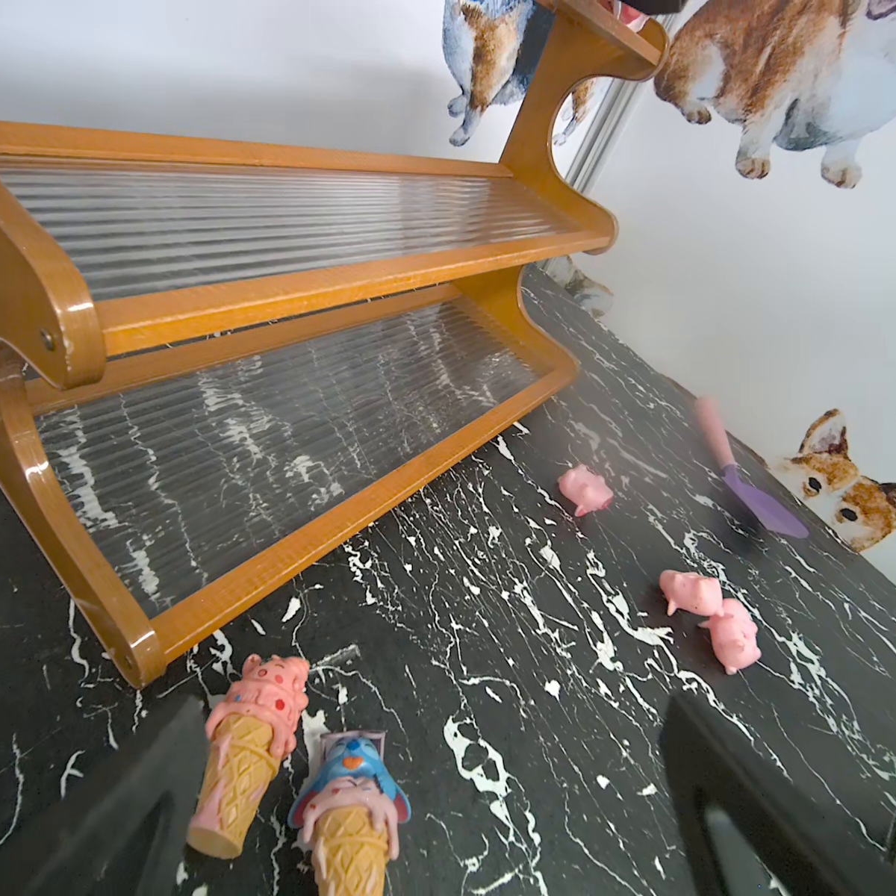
Measured along the approach axis, the fingertips are short of the shelves at (232,232) by 189 mm.
To face the shelves at (232,232) head-on, the hand should translate 96 mm left and 62 mm up.
